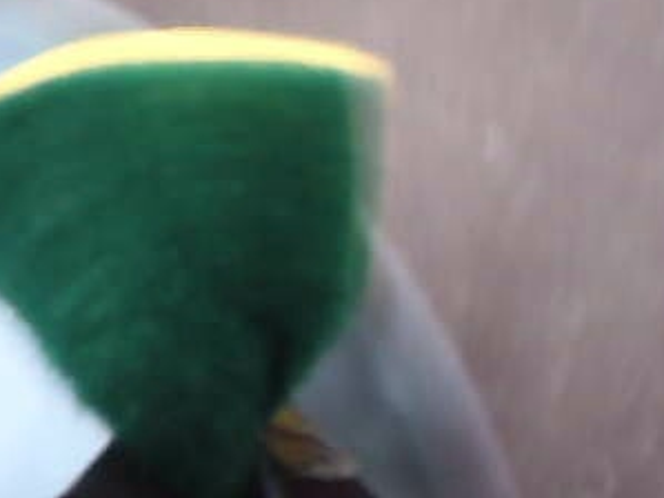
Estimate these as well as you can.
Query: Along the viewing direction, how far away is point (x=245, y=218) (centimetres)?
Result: 10 centimetres
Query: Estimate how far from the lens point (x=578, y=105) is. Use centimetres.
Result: 38 centimetres
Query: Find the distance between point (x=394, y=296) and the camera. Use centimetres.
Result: 34 centimetres
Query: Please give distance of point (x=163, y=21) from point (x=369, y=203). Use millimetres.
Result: 107 millimetres
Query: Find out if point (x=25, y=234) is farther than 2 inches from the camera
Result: yep
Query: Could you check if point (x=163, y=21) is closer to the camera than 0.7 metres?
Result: yep
